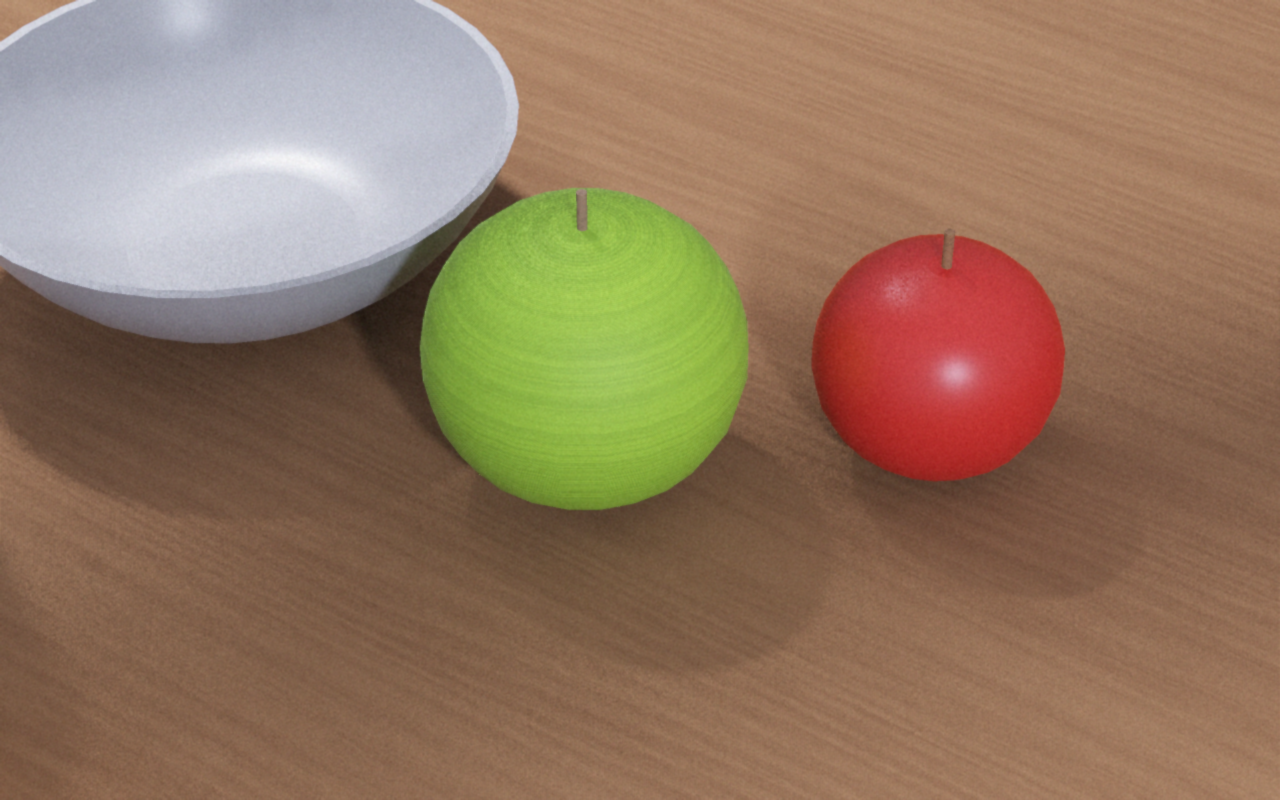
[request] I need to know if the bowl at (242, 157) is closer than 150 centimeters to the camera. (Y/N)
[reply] Y
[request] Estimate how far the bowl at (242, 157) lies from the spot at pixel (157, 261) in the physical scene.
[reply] 5.1 centimeters
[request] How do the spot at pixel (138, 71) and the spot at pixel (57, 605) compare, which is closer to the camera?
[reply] The spot at pixel (57, 605)
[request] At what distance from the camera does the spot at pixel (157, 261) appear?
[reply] 67.6 centimeters
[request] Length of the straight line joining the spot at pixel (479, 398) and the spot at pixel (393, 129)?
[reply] 16.1 centimeters
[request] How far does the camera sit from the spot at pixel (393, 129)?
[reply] 70.4 centimeters
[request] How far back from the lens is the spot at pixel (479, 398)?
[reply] 56.7 centimeters
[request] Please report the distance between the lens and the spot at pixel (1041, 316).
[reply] 58.8 centimeters
